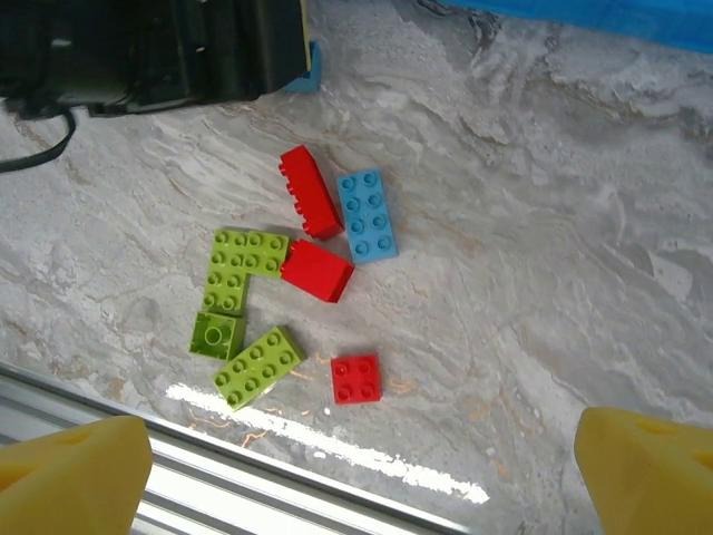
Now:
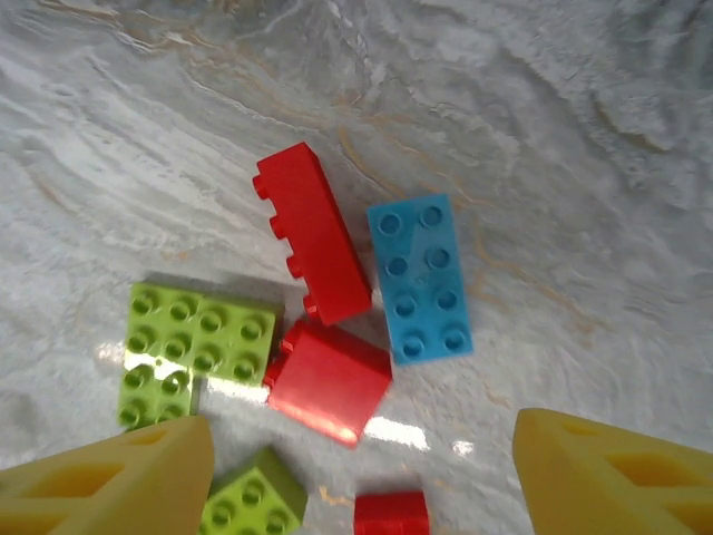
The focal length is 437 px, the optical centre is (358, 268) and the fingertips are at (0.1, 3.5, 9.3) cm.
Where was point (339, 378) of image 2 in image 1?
[321, 263]
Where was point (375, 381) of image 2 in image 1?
[341, 264]
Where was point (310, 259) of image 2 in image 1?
[305, 202]
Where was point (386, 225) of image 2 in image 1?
[344, 184]
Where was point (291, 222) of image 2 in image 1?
[296, 184]
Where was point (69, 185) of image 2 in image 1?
[187, 183]
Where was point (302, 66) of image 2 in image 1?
[307, 116]
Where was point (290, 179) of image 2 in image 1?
[296, 164]
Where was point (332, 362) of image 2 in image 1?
[317, 255]
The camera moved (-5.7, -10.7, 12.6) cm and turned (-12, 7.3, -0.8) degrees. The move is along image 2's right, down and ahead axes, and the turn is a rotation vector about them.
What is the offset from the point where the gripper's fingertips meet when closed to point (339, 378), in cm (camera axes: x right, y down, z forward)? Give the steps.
In image 1: (321, 263)
Lens distortion: small
Without the rotation = (321, 263) rotated by (12, -7.3, 0.8) degrees = (263, 168)
Shift in y = 168 - 378 = -210 px
Pixels from centre = 168 - 268 = -100 px
Depth = (focal length * move down - pixels from centre * move ahead) / shift = (437 * (-10.7) - (-100) * 12.6) / (-210) = (-4675.9 - (-1260)) / (-210) = -3415.9 / (-210) = 16.3 cm
Right of the camera = (x - centre x) * depth / focal length = (339 - 358) * 16.3 / 437 = -0.7 cm
Down from the camera = (y - centre y) * depth / focal length = (378 - 268) * 16.3 / 437 = 4.1 cm
From the fingertips = (right, down, depth) - fingertips = (-0.7, 4.1, 16.3) - (0.1, 3.5, 9.3) = (-0.8, 0.6, 7.0) cm
Between the fingers? no
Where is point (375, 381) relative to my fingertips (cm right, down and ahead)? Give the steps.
In image 1: (341, 264)
Lens distortion: small
Without the rotation = (341, 264) rotated by (12, -7.3, 0.8) degrees = (284, 169)
Shift in y = 169 - 381 = -212 px
Pixels from centre = 169 - 268 = -99 px
Depth = (focal length * move down - pixels from centre * move ahead) / shift = (437 * (-10.7) - (-99) * 12.6) / (-212) = (-4675.9 - (-1247.4)) / (-212) = -3428.5 / (-212) = 16.2 cm
Right of the camera = (x - centre x) * depth / focal length = (375 - 358) * 16.2 / 437 = 0.6 cm
Down from the camera = (y - centre y) * depth / focal length = (381 - 268) * 16.2 / 437 = 4.2 cm
From the fingertips = (right, down, depth) - fingertips = (0.6, 4.2, 16.2) - (0.1, 3.5, 9.3) = (0.5, 0.7, 6.9) cm
Between the fingers? no
